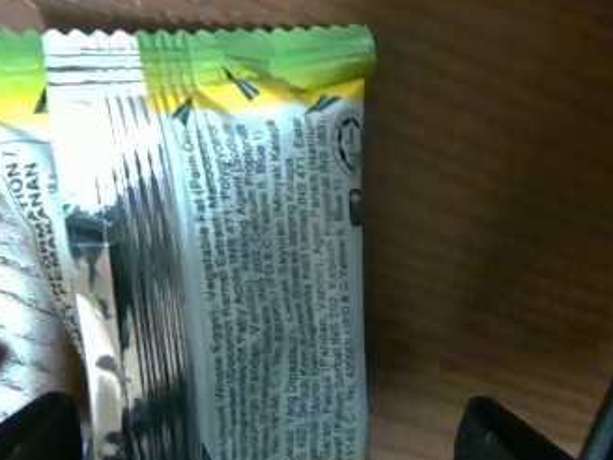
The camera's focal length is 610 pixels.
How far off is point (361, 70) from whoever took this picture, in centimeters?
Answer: 9.6 centimeters
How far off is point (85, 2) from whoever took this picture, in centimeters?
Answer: 8.9 centimeters
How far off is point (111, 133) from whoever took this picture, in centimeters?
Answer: 7.5 centimeters
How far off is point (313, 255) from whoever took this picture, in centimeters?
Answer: 8.6 centimeters
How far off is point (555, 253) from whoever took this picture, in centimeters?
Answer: 11.2 centimeters
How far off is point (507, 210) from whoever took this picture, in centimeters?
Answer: 10.9 centimeters
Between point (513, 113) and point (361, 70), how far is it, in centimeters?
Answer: 2.9 centimeters
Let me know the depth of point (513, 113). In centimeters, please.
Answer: 10.6 centimeters
